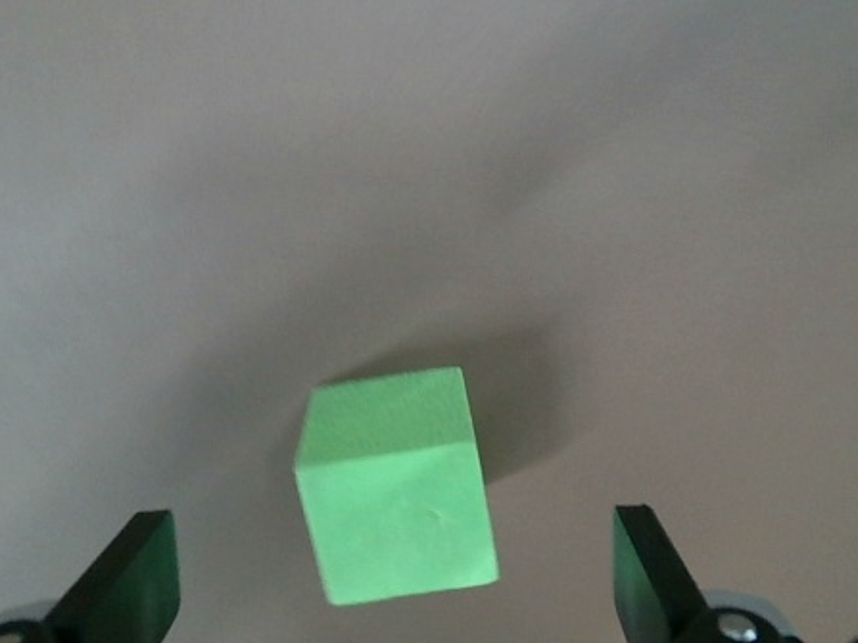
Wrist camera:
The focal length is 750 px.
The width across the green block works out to 6cm.
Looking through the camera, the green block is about 22cm away.
